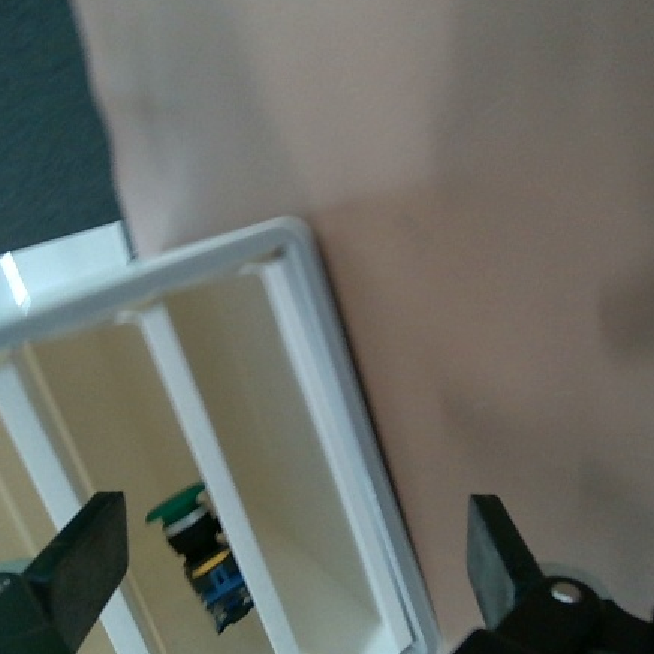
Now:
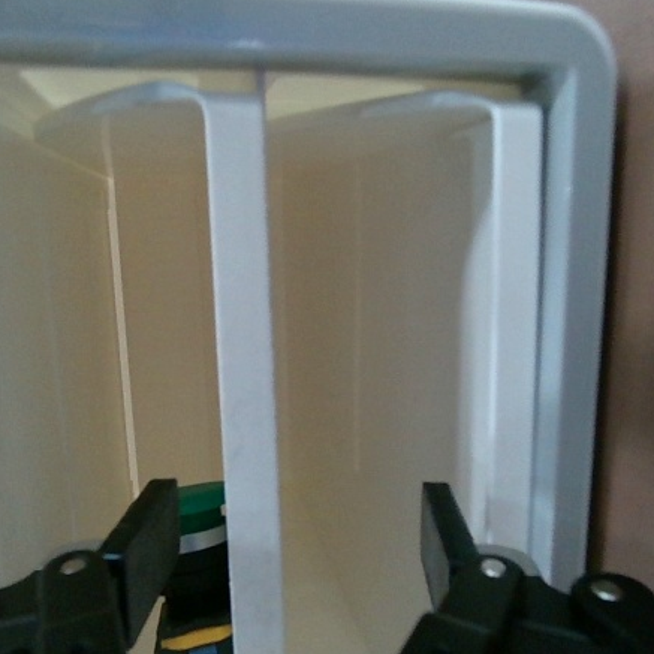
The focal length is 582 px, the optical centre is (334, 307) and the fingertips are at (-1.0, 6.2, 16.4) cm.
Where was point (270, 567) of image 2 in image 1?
[243, 524]
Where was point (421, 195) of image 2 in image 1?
[245, 298]
